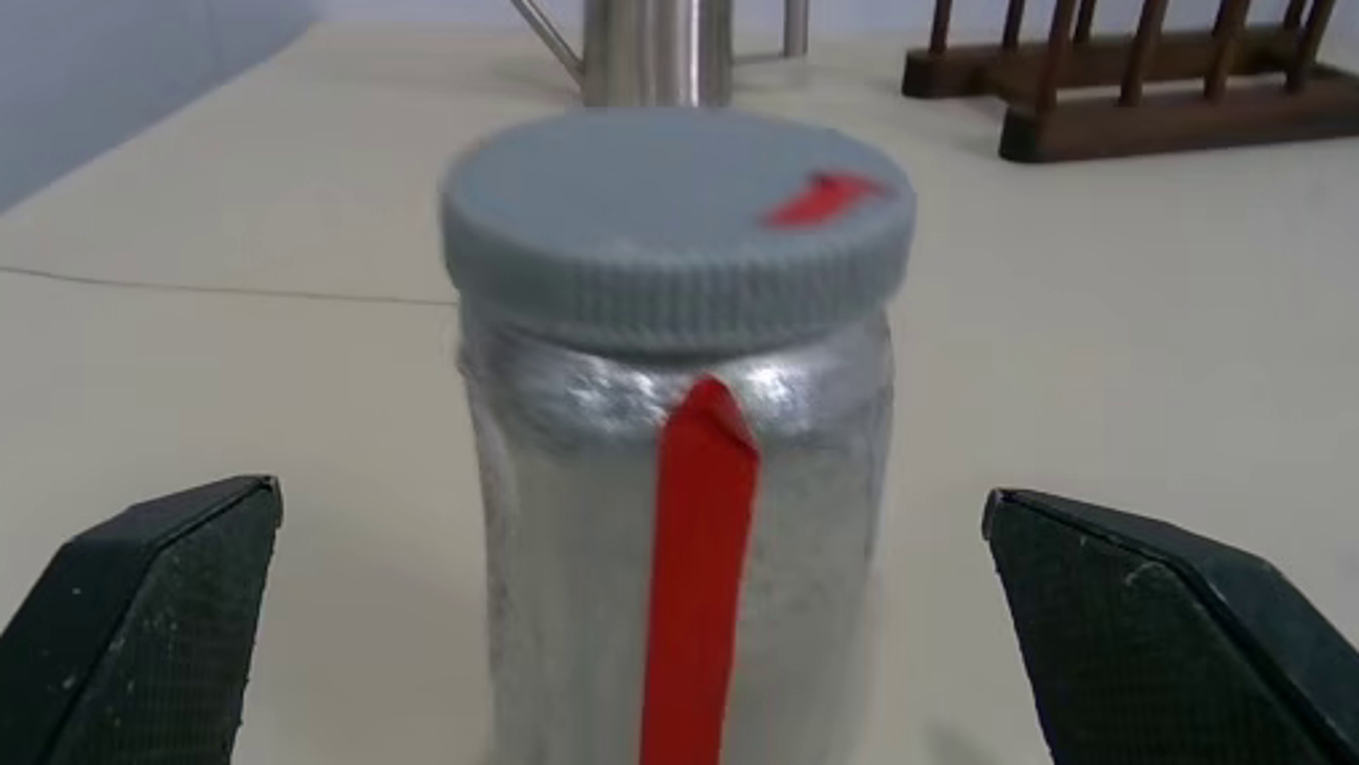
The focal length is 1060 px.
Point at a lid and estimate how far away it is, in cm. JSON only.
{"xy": [675, 226], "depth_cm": 9.4}
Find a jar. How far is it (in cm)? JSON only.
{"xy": [675, 611], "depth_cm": 10.3}
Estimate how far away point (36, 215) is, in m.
0.411
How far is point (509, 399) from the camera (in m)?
0.099
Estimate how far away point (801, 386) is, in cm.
9.6
